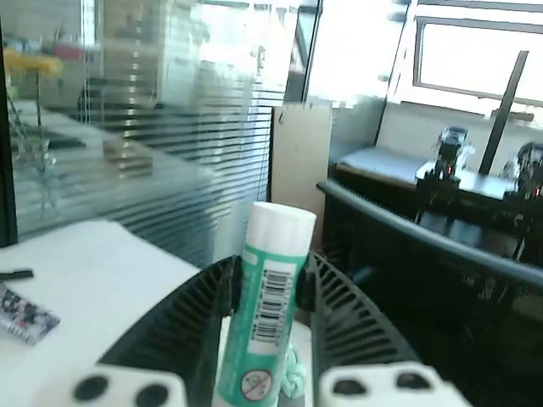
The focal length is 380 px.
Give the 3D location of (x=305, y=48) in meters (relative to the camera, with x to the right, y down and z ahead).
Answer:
(0.085, -0.510, 1.260)

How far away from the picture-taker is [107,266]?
25.60 inches

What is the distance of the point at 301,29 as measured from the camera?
1.21 meters

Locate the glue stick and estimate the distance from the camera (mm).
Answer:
(281, 224), 126 mm

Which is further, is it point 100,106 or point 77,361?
point 100,106

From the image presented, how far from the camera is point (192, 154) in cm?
101.0

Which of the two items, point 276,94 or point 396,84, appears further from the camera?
point 396,84

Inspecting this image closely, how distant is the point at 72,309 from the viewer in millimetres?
539

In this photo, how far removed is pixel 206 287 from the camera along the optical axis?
4.54 inches

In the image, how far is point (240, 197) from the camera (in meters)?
1.23

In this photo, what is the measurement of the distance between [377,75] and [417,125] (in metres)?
0.34

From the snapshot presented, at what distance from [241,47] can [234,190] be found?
0.41 metres

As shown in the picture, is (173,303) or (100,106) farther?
(100,106)

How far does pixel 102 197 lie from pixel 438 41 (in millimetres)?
1652

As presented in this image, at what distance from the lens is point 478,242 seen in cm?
117.4

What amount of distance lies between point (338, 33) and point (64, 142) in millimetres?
1027

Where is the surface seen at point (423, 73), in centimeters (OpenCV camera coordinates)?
(69.1, -62.7, 184.4)

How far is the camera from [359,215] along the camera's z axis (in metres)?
0.55
